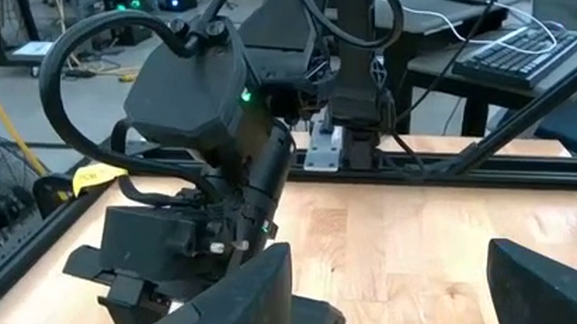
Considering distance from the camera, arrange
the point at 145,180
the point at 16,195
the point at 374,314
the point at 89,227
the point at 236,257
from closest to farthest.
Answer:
the point at 236,257
the point at 374,314
the point at 89,227
the point at 145,180
the point at 16,195

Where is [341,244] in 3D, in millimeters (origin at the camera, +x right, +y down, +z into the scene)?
(65, 99, 536)

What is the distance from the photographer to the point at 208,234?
0.26m

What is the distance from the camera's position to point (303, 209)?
606 mm

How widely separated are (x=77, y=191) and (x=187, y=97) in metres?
0.46

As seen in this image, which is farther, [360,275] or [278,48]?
[360,275]

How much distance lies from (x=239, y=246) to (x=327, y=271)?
0.24 meters

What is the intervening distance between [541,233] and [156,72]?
1.609 ft

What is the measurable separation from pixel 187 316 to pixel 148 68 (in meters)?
0.21

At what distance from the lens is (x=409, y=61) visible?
3.291 feet

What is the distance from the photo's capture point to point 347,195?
2.074 feet

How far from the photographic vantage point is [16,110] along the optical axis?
332.3 centimetres

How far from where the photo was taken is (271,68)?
12.23 inches

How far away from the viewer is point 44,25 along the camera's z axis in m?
4.28

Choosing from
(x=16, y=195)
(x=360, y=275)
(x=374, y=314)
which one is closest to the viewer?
(x=374, y=314)

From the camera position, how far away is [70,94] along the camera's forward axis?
3.54 metres

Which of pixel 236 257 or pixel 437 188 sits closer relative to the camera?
pixel 236 257

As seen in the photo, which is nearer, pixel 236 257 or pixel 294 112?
pixel 236 257

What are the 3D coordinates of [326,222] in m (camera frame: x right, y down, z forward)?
(0.050, 0.077, 0.577)

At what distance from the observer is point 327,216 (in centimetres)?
58.9

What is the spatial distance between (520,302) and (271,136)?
0.23 metres

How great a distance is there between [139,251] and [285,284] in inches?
7.46

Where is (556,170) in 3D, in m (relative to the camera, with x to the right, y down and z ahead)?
(0.406, 0.012, 0.643)
